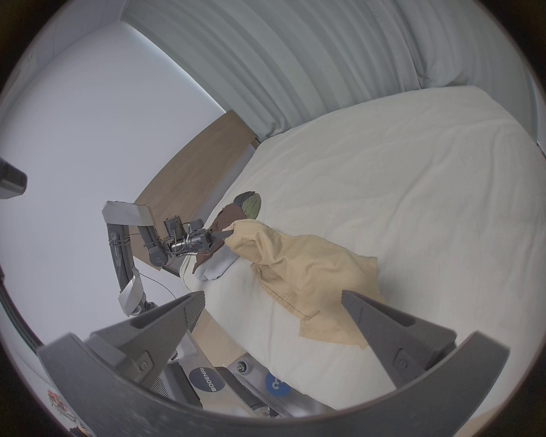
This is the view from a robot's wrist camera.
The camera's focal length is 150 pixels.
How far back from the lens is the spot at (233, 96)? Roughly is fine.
108 cm
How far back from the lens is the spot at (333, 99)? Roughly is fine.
87 cm
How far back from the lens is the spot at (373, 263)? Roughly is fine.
27 cm
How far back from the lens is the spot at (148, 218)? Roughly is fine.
37 cm
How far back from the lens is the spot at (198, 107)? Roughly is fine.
108 cm
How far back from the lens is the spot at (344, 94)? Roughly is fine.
80 cm
